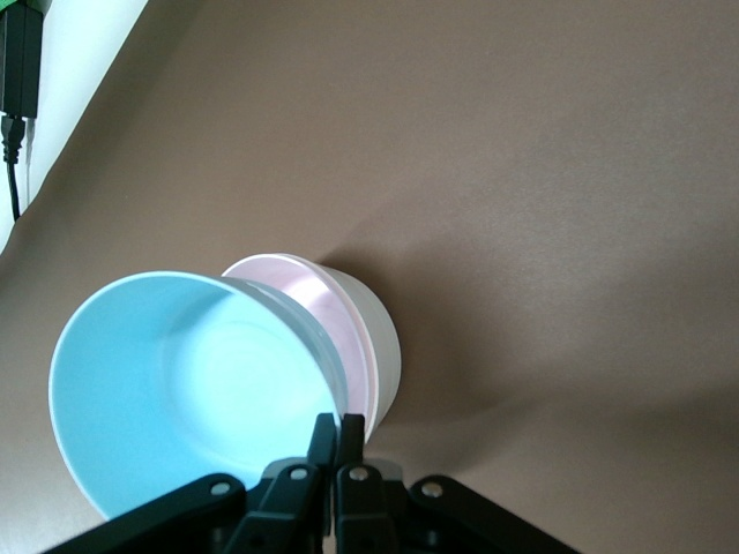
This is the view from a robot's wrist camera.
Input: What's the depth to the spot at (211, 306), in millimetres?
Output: Approximately 195 millimetres.
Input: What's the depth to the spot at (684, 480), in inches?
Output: Approximately 7.1 inches.
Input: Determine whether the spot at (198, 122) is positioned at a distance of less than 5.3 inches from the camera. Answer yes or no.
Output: No.
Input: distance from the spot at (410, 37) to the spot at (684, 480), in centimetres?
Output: Approximately 24.2 centimetres.
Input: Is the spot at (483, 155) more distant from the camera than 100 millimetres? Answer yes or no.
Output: Yes.
